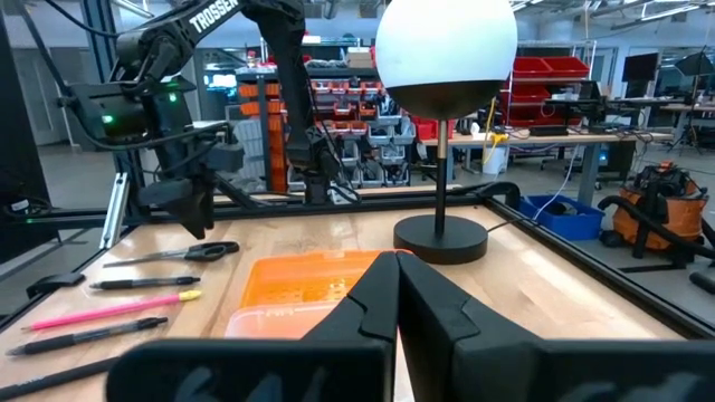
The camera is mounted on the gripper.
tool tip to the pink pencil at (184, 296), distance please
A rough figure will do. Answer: 41cm
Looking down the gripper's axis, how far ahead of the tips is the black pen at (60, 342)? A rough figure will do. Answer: 19cm
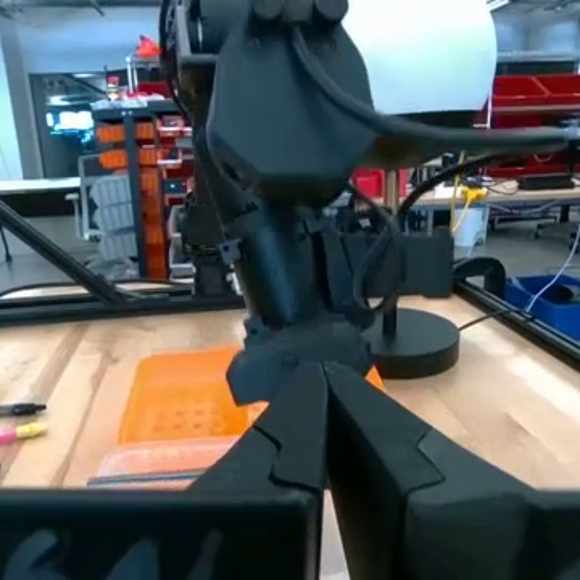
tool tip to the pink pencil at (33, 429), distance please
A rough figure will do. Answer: 41cm
